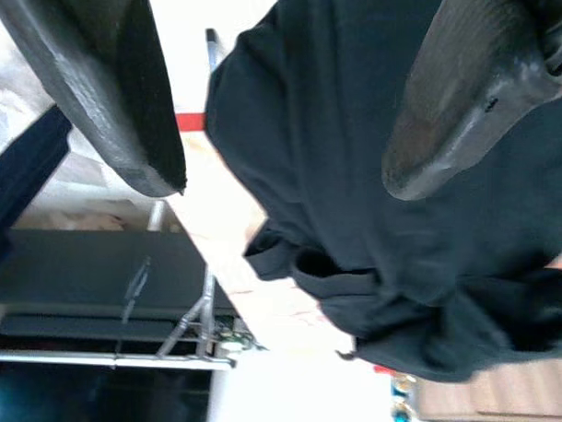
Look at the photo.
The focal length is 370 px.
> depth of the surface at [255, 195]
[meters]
roughly 0.270 m
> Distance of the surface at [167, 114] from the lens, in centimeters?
roughly 8.4 cm
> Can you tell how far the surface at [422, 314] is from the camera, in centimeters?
roughly 31.1 cm
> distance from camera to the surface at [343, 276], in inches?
roughly 11.6 in
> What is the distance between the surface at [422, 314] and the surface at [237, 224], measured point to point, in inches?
roughly 7.4 in
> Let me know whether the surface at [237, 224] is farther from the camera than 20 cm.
yes
